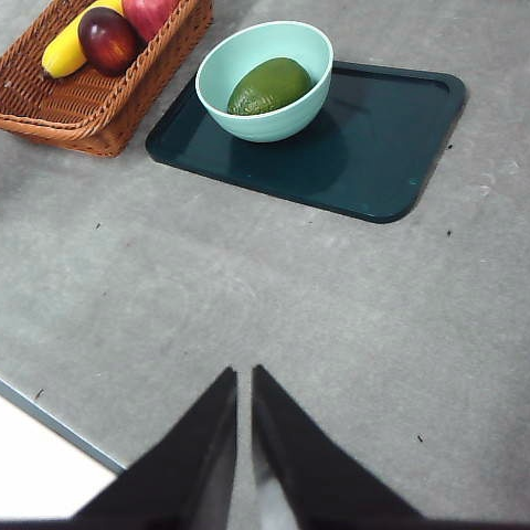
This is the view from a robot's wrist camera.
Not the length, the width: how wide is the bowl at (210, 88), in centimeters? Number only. 12
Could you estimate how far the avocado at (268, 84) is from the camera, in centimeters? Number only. 42
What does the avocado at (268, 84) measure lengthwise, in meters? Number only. 0.07
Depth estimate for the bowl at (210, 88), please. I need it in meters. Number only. 0.44
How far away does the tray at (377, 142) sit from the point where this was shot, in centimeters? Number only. 42
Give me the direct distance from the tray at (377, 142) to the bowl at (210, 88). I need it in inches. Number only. 6
